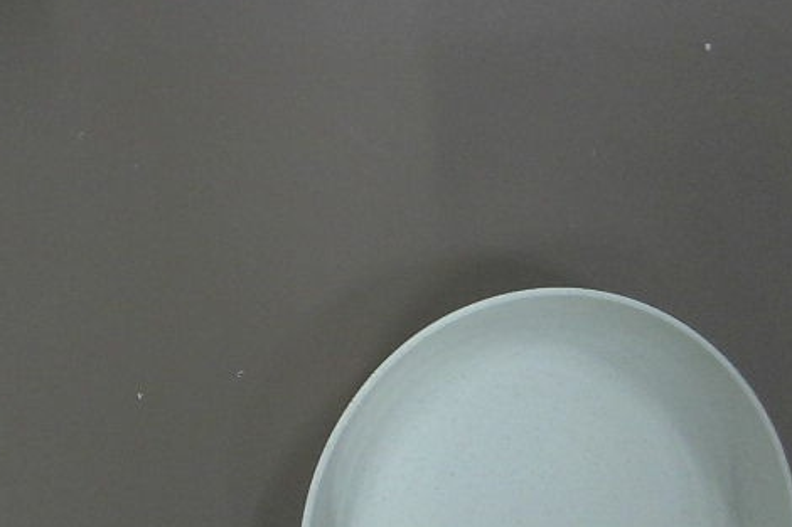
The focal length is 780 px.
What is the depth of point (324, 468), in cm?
31.3
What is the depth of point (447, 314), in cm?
35.1
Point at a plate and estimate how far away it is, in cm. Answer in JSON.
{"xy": [550, 472], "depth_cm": 33.8}
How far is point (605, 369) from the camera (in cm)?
34.1
